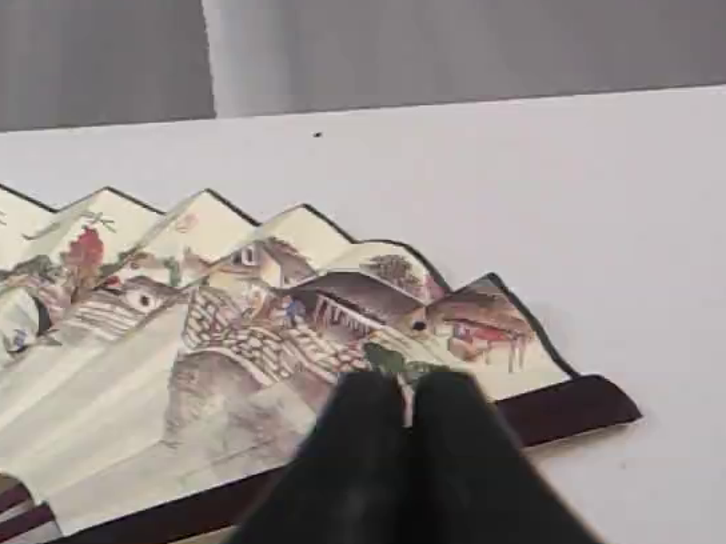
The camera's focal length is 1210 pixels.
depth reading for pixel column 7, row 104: 1.5 m.
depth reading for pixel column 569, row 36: 1.4 m.
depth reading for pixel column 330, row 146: 0.7 m.
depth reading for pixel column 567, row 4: 1.4 m.
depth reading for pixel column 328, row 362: 0.5 m.
